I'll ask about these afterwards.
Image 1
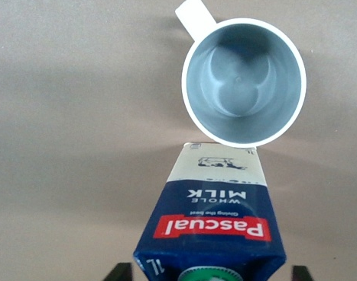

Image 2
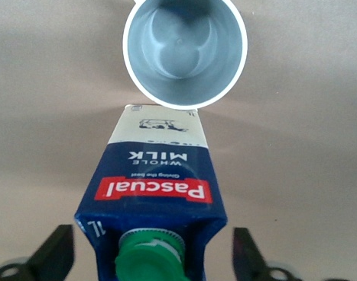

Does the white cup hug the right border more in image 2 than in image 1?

no

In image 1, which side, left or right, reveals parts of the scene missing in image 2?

left

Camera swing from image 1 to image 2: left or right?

right

